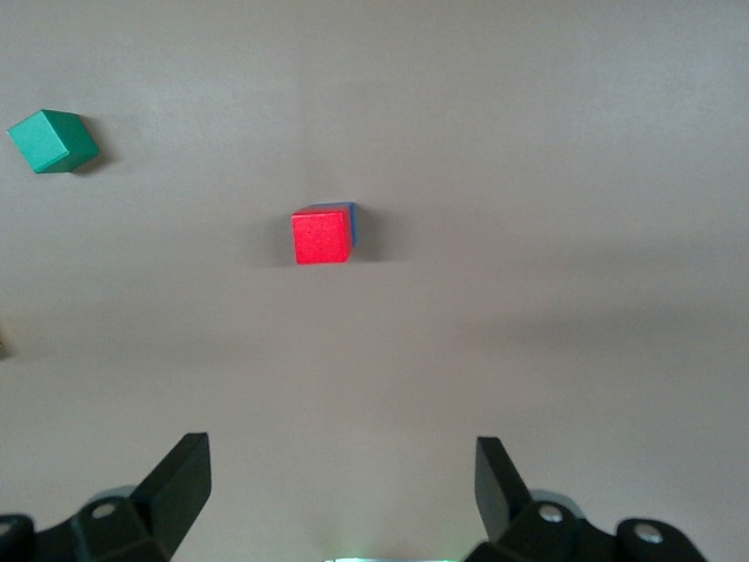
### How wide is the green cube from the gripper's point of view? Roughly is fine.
The green cube: about 7 centimeters.

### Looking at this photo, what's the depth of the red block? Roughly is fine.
Estimated at 43 centimeters.

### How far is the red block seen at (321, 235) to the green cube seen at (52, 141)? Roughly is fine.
They're about 30 centimeters apart.

